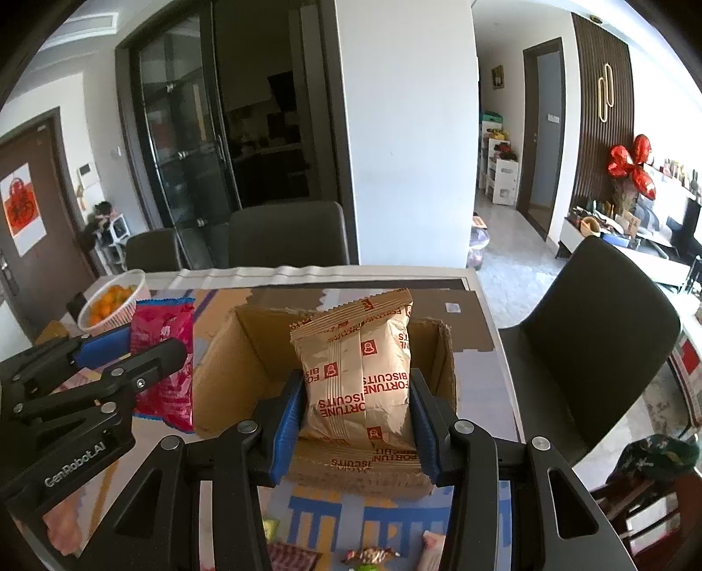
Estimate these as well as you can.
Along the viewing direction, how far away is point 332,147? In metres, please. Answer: I'd say 1.21 metres.
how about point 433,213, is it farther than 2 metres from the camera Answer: Nope
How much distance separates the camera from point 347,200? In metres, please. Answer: Depth: 1.26 metres.
